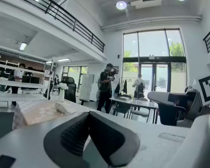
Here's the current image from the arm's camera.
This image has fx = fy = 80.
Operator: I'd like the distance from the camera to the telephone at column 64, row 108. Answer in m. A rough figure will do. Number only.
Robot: 0.68
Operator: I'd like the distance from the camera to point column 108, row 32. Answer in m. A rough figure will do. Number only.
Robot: 4.86
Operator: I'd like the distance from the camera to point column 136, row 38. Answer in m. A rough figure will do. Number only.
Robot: 4.32
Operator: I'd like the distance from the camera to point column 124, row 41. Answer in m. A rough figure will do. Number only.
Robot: 4.64
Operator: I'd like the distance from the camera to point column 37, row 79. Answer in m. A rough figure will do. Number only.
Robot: 2.26
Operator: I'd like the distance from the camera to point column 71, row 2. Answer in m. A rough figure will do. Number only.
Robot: 2.22
